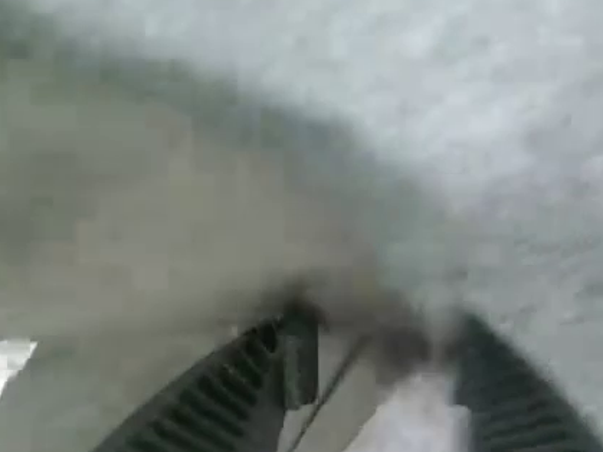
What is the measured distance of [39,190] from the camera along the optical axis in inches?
5.61

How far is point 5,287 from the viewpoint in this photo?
0.486 feet

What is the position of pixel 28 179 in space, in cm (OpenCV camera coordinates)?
(-5.7, -1.0, 14.2)

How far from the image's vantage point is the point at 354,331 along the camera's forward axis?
0.166 m

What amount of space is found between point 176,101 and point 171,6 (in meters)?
0.020

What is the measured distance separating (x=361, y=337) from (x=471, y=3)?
8.5cm

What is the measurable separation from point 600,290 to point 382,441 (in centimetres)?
7.0

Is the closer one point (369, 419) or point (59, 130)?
point (59, 130)

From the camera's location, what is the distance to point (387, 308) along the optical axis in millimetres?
165

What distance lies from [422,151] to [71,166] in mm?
79

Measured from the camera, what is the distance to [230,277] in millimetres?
151

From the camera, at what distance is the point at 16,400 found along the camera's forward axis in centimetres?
15.6

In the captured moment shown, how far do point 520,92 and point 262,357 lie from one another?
0.088m

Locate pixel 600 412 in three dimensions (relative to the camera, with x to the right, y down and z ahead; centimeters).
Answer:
(8.2, 5.1, 17.6)

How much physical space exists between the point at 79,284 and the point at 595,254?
12.5 centimetres

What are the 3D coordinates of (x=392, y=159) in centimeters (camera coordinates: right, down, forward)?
(2.2, -1.6, 15.6)

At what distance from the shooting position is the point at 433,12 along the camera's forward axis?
14.7 centimetres

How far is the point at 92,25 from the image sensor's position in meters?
0.144

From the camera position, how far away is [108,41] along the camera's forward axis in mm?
145
